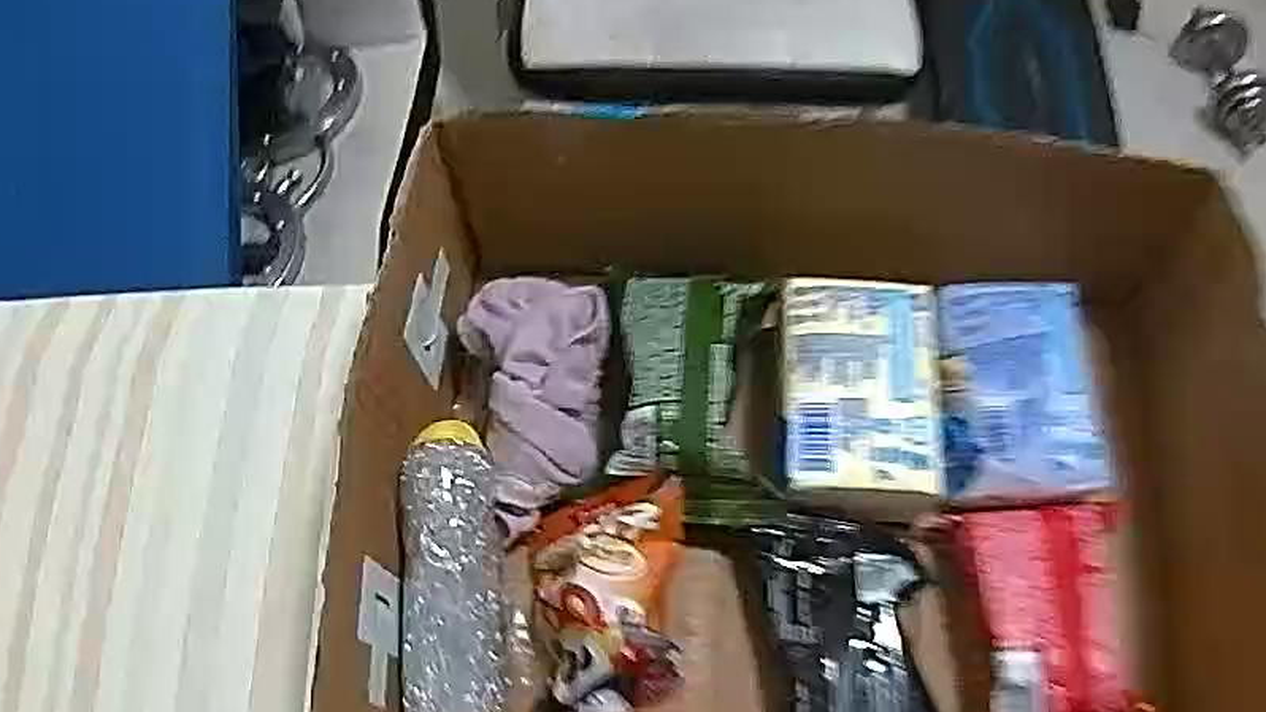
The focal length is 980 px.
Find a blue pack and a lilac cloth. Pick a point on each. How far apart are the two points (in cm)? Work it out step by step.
Blue pack: at (1022, 392), depth ≈ 38.5 cm
Lilac cloth: at (530, 367), depth ≈ 38.3 cm
Offset in the image plane ≈ 20.1 cm
Depth offset = 38.5 − 38.3 = 0.2 cm
Distance = √(offset in the image plane² + depth offset²) = √(20.1² + 0.2²) = 20.1 cm
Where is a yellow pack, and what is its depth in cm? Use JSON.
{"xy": [855, 384], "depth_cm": 37.9}
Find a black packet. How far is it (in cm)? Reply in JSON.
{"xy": [840, 660], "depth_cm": 36.2}
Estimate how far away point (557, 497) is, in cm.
38.5
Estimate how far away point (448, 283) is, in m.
0.41
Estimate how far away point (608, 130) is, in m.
0.37
